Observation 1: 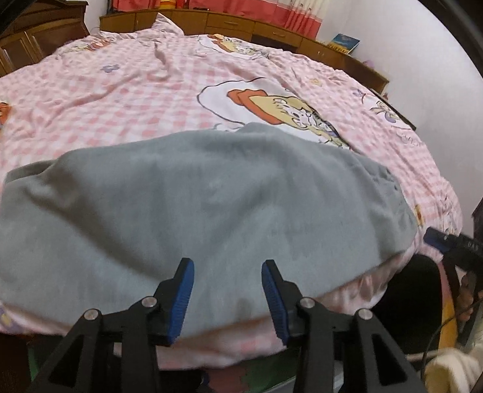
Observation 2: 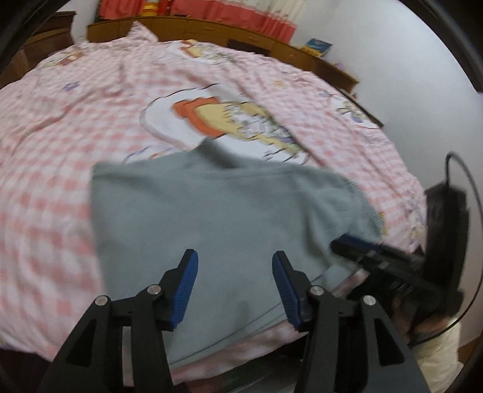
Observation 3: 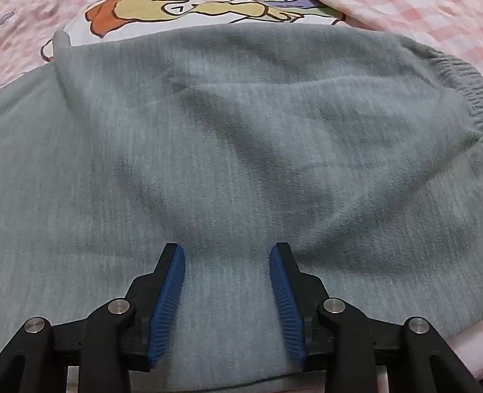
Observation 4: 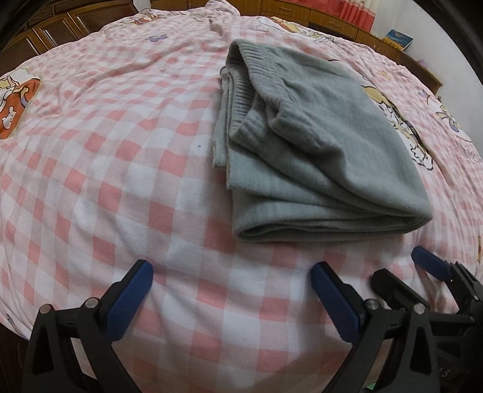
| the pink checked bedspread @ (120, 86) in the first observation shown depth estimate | 32.0 cm. |
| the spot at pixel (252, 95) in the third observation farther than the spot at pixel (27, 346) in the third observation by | 7.1 cm. |
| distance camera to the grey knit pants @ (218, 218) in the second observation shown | 17.2 cm. |
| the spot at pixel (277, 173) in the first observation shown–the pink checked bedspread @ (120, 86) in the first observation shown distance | 37.8 cm. |
